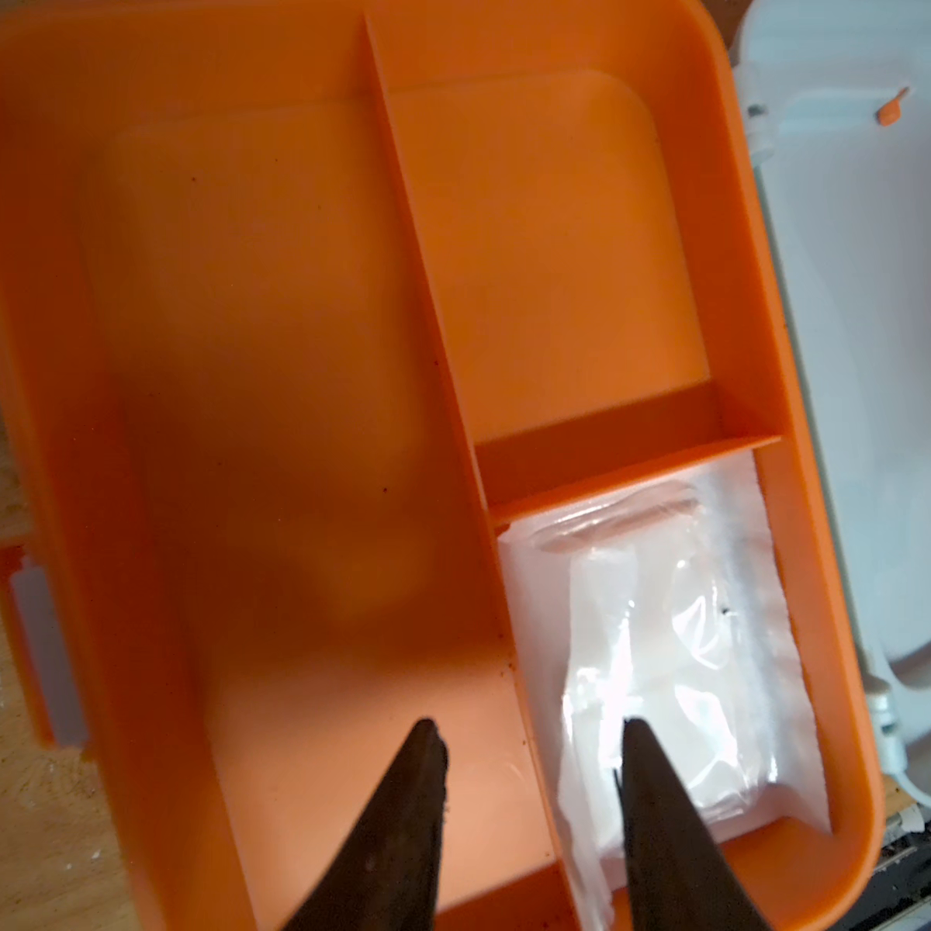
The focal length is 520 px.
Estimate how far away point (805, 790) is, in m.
0.14
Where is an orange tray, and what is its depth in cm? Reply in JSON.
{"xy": [368, 254], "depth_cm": 12.8}
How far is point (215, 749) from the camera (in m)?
0.12
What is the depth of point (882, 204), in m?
0.17
